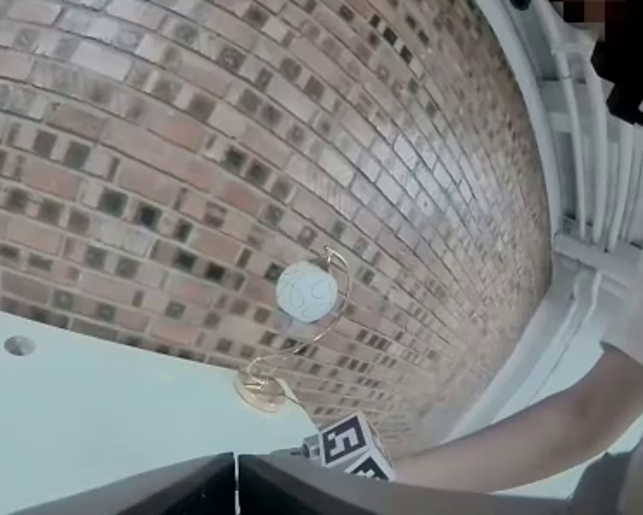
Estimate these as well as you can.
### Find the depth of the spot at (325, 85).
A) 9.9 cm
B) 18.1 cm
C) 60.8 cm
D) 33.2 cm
C

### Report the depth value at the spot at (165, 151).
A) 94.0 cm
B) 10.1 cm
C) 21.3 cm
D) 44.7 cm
D

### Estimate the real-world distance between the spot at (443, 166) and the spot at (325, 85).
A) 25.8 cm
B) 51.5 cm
B

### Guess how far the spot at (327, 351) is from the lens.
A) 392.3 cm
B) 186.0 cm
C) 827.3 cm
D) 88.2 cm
D

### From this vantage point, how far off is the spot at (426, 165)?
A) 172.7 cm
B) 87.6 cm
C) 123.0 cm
B

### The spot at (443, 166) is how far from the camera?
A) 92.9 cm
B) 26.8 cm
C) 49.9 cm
A

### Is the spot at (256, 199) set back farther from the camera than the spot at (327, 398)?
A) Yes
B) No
B

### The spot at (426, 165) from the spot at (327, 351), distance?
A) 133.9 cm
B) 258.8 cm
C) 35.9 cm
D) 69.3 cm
D

